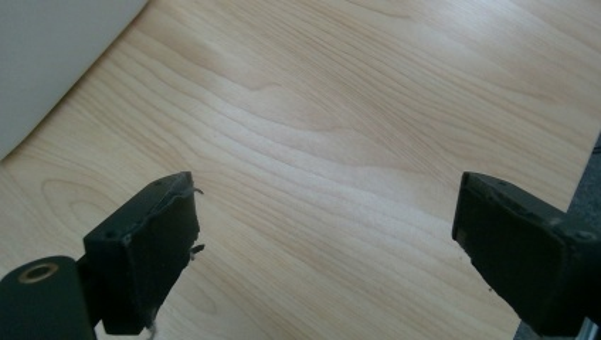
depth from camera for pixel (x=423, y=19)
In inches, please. Roughly 8.5 in.
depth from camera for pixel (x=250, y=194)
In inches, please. Roughly 7.2 in.
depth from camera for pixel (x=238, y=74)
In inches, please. Roughly 7.8 in.
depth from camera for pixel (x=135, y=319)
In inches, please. Roughly 2.6 in.
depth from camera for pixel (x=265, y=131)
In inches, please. Roughly 7.6 in.
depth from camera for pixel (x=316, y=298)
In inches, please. Roughly 6.8 in.
